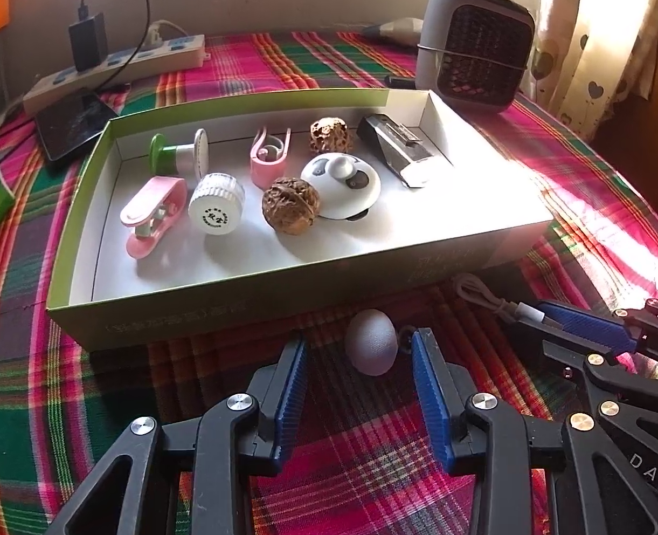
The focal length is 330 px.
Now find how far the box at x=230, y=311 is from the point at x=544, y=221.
16.0 cm
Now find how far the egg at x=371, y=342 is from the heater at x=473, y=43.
28.3 cm
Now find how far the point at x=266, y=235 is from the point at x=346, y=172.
5.4 cm
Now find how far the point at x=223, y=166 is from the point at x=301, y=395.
15.4 cm
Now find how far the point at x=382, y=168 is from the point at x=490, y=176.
7.2 cm
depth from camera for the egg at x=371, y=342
11.7 cm
